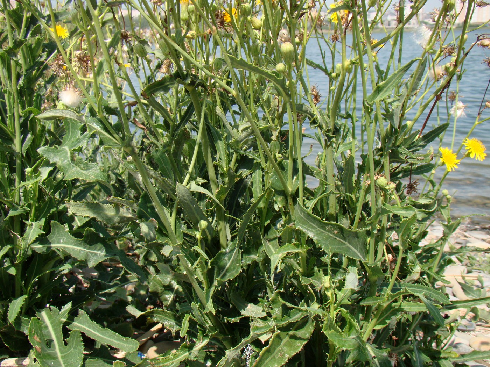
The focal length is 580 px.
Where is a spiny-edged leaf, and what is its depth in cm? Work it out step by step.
Position in the image: (71, 246)
Edge pixels: (35, 241), (108, 257)
Apparent size = √((108 − 35)² + (257 − 241)²) = 75 px
Real size ≈ 10.9 cm
Depth = focal length × real size / apparent size = 580 × 10.9 / 75 = 84.3 cm
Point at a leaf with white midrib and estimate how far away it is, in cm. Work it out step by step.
Position in the image: (331, 235)
Edge pixels: (294, 215), (365, 252)
Apparent size = √((365 − 294)² + (252 − 215)²) = 80 px
Real size ≈ 10.4 cm
Depth = focal length × real size / apparent size = 580 × 10.4 / 80 = 75.4 cm
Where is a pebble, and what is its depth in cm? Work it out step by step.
Position in the image: (162, 348)
Edge pixels: (145, 353), (181, 342)
Apparent size = √((181 − 145)² + (353 − 342)²) = 38 px
Real size ≈ 6.4 cm
Depth = focal length × real size / apparent size = 580 × 6.4 / 38 = 97.7 cm
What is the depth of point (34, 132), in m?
0.919
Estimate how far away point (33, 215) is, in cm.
87.2
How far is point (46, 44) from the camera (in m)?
0.905
